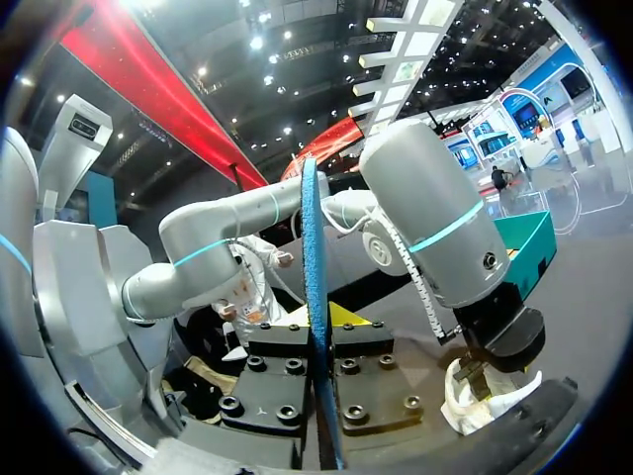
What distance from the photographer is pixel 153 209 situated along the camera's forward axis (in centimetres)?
551.7

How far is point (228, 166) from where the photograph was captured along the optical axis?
6080 mm

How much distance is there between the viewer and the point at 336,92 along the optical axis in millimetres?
5571

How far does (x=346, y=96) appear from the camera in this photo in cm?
580.9

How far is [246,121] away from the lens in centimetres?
533.9

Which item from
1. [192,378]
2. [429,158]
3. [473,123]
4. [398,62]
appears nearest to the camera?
[429,158]

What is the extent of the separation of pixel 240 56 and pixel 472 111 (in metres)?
8.737

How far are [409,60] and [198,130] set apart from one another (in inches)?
257.81

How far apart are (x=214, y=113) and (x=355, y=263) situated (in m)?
5.330

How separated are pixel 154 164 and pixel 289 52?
4871 millimetres

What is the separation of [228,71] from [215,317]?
5326mm

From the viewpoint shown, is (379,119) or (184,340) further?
(379,119)

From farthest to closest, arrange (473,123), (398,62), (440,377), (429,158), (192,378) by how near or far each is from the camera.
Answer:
1. (473,123)
2. (398,62)
3. (192,378)
4. (440,377)
5. (429,158)

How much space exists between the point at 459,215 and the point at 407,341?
0.522 metres

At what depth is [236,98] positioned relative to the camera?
455.0cm

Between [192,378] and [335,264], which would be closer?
[192,378]

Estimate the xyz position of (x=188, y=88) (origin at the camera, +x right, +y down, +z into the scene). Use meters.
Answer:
(-3.301, -3.465, 3.576)

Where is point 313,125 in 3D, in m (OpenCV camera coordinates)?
(-0.272, -3.441, 6.455)

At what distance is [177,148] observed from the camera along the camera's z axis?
15.156ft

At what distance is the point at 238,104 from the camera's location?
186.16 inches

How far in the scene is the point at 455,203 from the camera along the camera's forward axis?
5.87 inches

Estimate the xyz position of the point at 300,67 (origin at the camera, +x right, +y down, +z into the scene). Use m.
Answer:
(-0.558, -4.261, 4.390)

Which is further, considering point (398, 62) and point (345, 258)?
point (398, 62)
